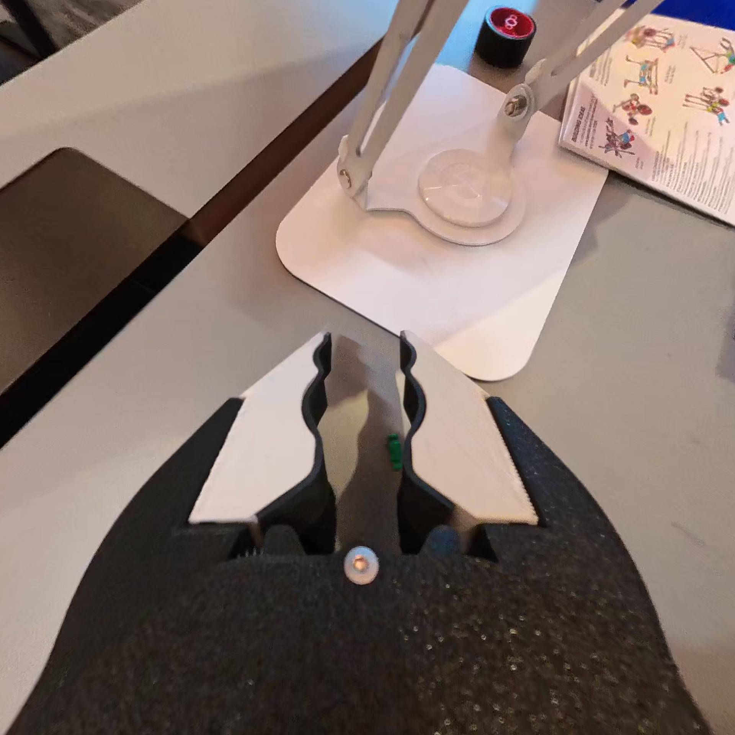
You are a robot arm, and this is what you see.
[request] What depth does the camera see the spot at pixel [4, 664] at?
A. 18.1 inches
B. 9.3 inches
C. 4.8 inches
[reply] C
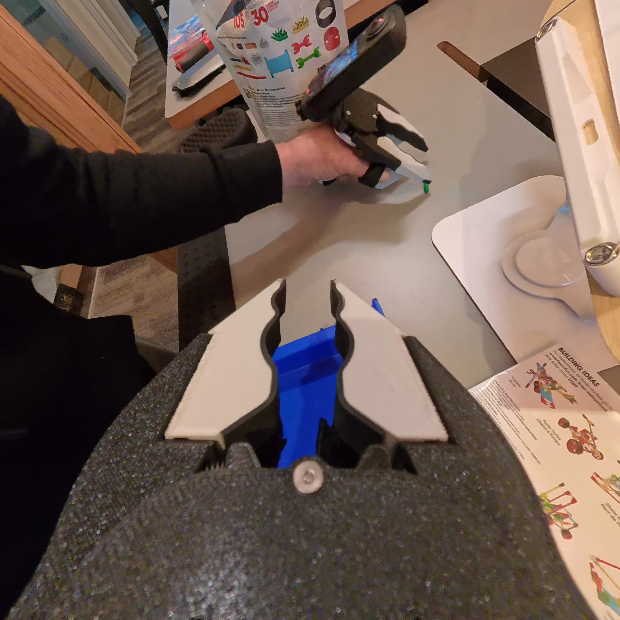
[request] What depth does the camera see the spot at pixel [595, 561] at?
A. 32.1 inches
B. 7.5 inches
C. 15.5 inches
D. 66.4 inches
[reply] B
